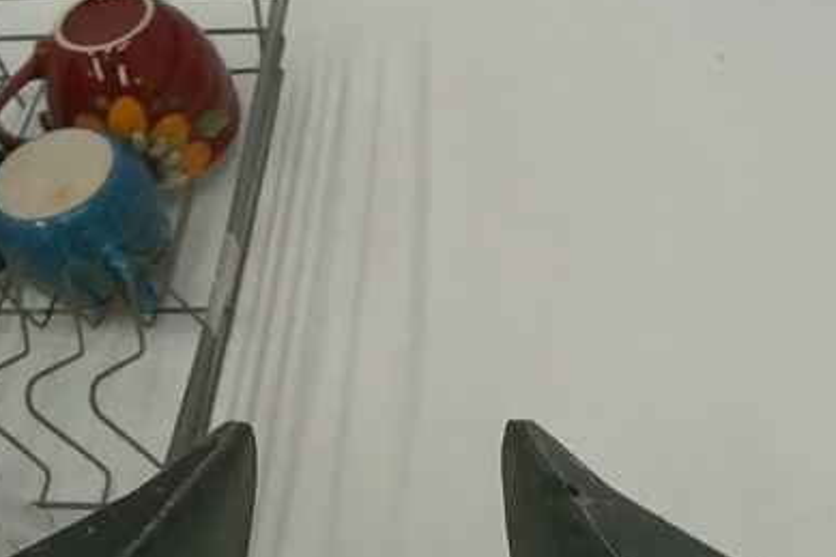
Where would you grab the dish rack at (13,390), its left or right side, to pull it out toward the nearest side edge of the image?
left
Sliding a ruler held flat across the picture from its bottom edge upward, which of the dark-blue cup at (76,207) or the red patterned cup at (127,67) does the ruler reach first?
the dark-blue cup
